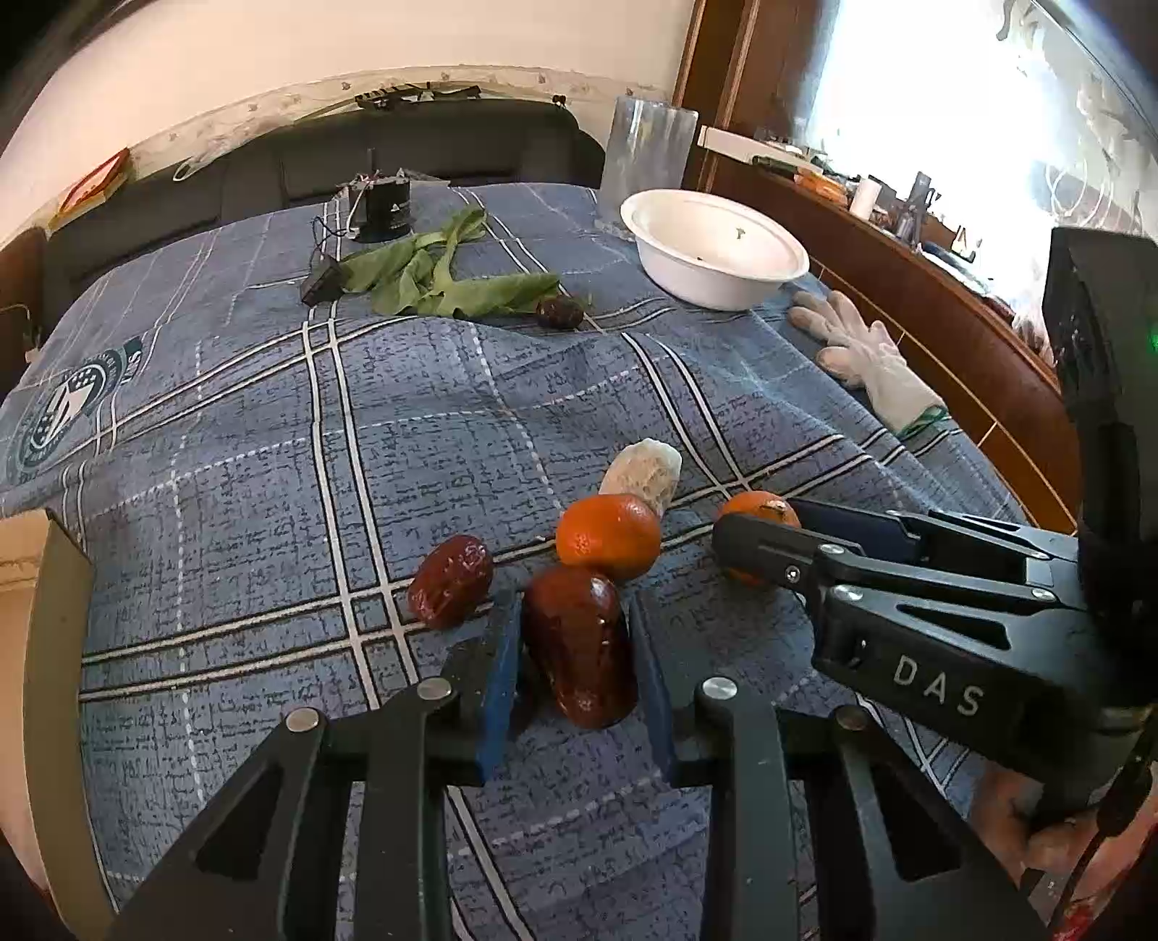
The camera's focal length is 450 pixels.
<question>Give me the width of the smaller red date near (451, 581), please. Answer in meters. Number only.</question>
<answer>0.021</answer>
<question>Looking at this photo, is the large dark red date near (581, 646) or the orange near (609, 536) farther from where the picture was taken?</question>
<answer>orange</answer>
